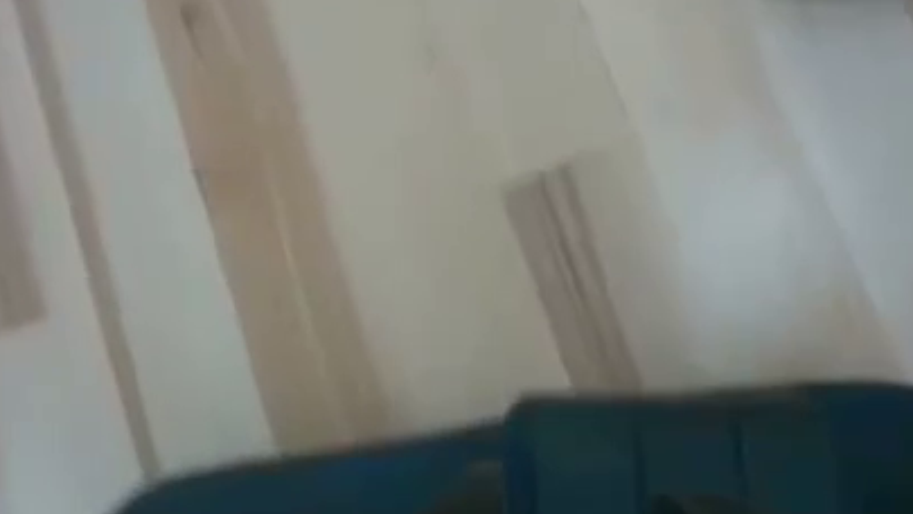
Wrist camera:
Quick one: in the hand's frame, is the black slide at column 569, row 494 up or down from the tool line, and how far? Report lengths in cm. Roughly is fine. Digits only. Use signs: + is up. -2
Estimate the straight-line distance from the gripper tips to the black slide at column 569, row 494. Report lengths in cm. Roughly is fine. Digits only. 4
